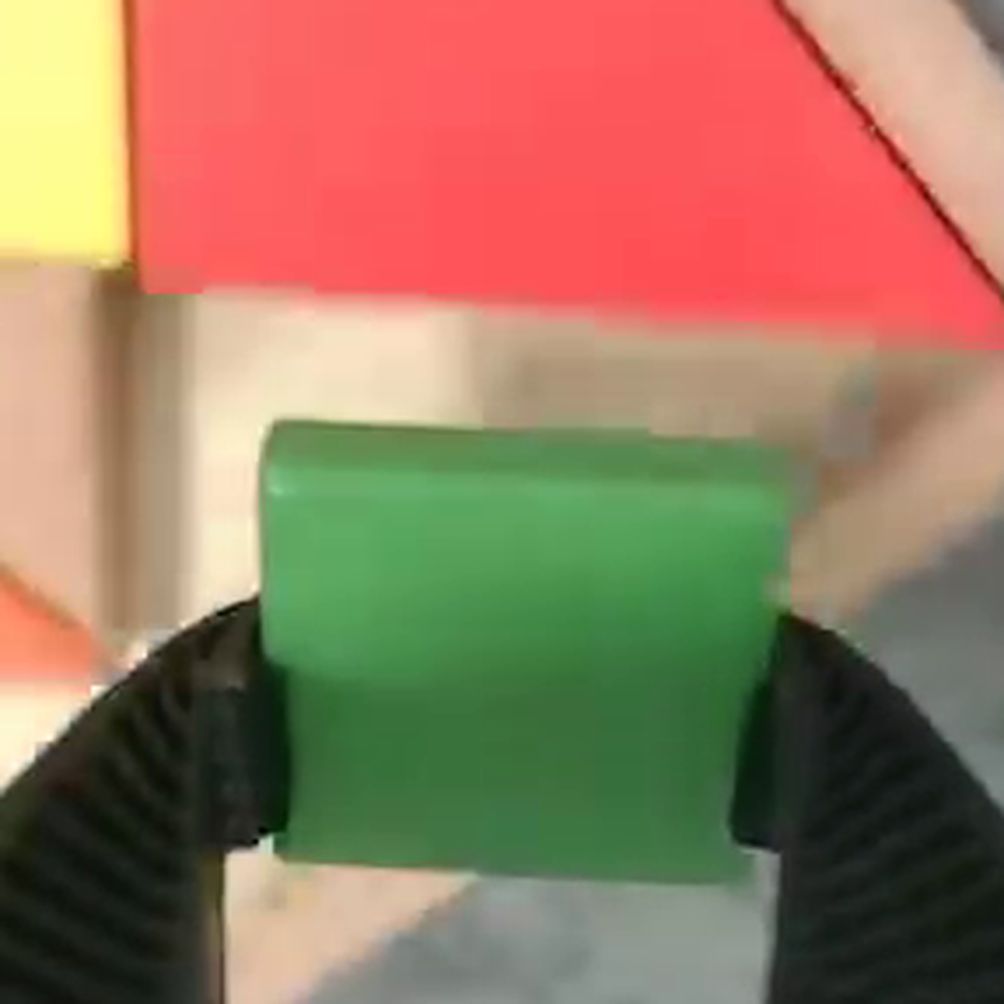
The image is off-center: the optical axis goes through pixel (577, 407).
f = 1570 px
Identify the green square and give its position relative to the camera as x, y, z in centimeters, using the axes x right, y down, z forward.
[-0.4, 1.5, 11.1]
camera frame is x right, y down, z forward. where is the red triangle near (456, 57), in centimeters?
[-0.8, -2.5, 11.3]
